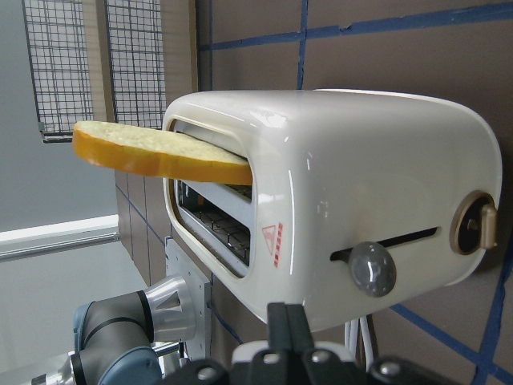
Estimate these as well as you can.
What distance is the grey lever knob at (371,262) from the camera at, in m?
Close to 0.161 metres.
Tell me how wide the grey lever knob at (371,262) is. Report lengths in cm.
2.0 centimetres wide.
